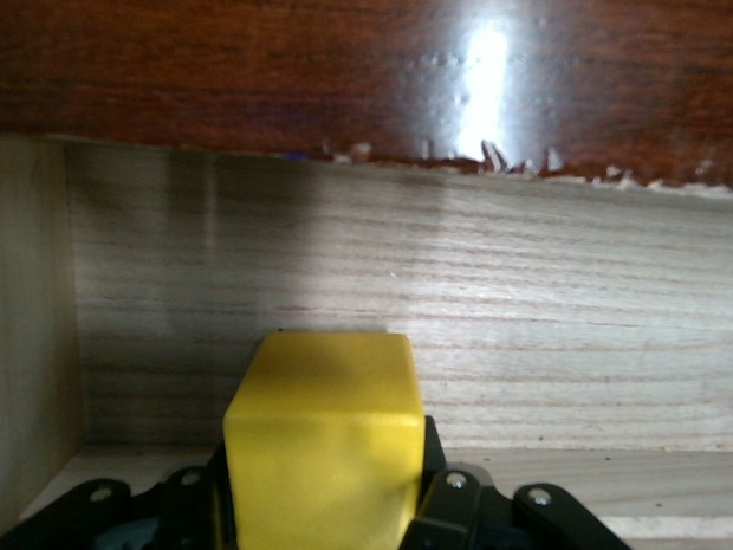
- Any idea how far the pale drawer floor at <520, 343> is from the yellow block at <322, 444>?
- 9.9 centimeters
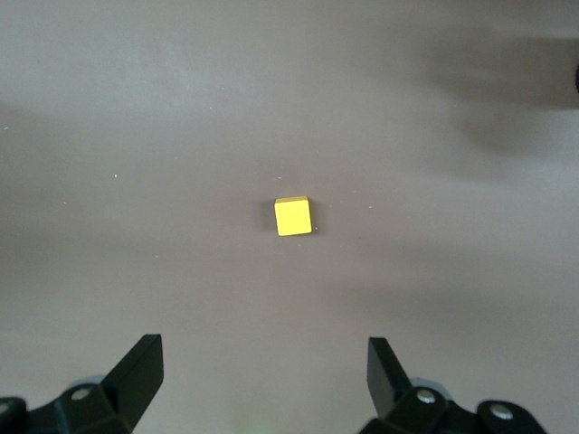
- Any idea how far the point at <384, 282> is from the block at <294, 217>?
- 19.8 centimeters
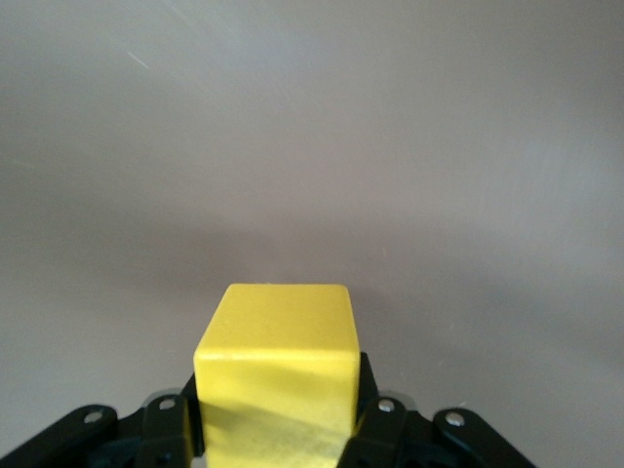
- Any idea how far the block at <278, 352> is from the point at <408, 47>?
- 16.9 centimeters
